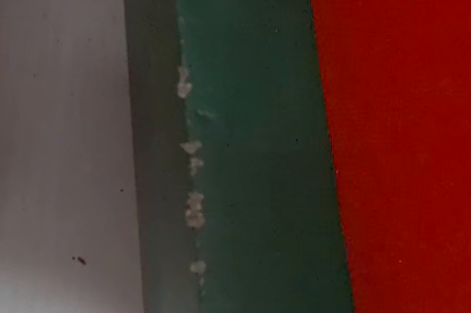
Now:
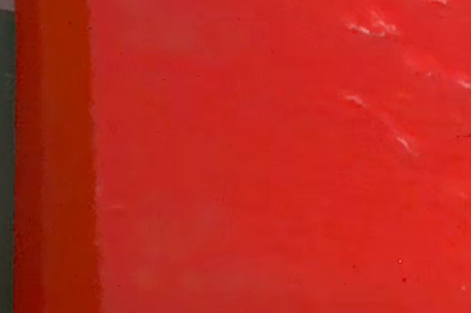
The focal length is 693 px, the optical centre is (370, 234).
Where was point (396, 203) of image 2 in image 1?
out of view
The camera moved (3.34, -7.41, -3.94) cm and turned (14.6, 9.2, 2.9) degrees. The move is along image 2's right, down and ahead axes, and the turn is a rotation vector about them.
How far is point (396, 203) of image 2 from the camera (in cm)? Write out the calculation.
Same point in image 1: out of view, so can't triangulate
Estimated depth ≈ 13.0 cm
